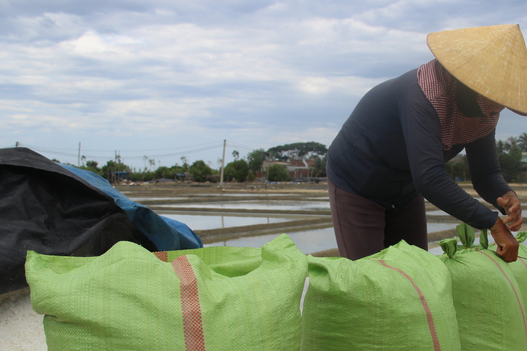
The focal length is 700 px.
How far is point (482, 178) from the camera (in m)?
2.71
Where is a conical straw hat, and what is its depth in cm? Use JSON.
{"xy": [490, 64], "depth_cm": 228.8}
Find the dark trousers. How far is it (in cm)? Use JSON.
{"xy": [374, 224], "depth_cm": 267.0}
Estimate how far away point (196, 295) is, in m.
1.57
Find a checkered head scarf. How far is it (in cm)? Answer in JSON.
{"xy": [450, 107], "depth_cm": 240.4}
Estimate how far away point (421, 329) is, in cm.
178.4
